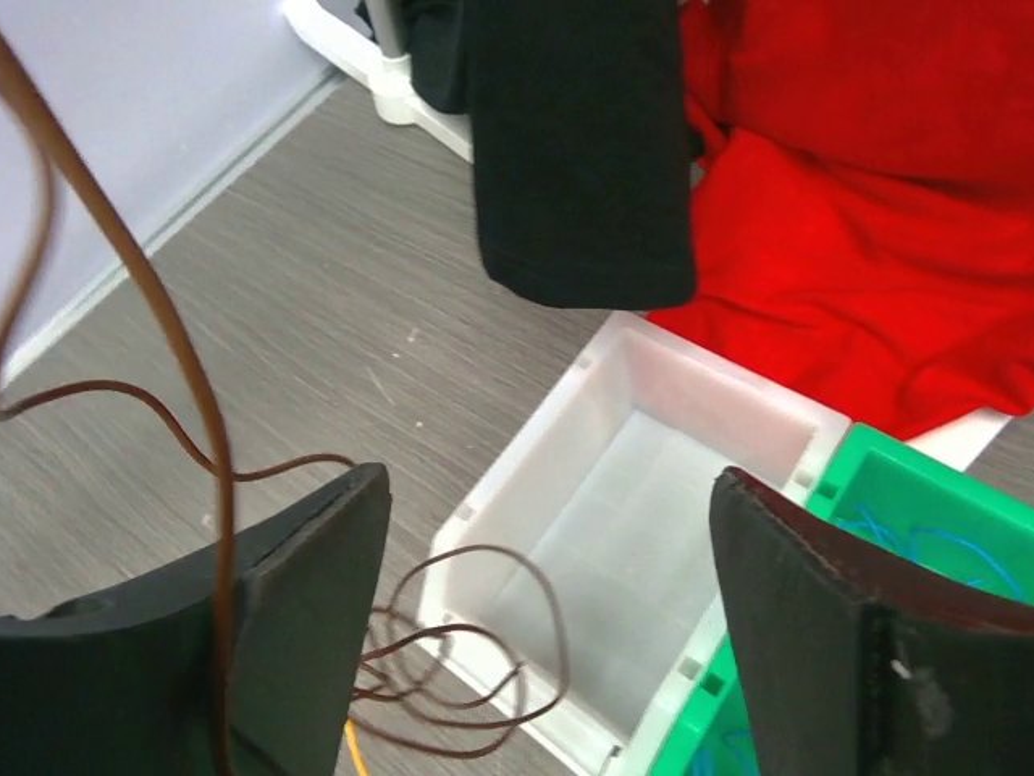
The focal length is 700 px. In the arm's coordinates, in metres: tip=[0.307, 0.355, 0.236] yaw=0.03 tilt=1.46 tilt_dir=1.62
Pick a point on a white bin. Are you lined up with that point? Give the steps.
White bin: pixel (588, 497)
Where the gripper would land, going straight down: (631, 683)
Gap right in the picture: about -0.017 m
Gap up in the picture: about 0.095 m
Picture right, in the arm's axes = (cos(yaw), sin(yaw)) = (cos(0.03), sin(0.03)) = (1.000, 0.030)
Picture up, in the arm's axes = (-sin(yaw), cos(yaw)) = (-0.030, 1.000)
Move = gap right * picture right + gap up * picture up = -0.017 * (1.000, 0.030) + 0.095 * (-0.030, 1.000) = (-0.020, 0.094) m
Goal = tip + move = (0.307, 0.355) + (-0.020, 0.094) = (0.287, 0.449) m
Length of the move = sqrt((-0.020)^2 + 0.094^2) = 0.096 m
Lined up (within 0.02 m)? 0.096 >= 0.02, so no
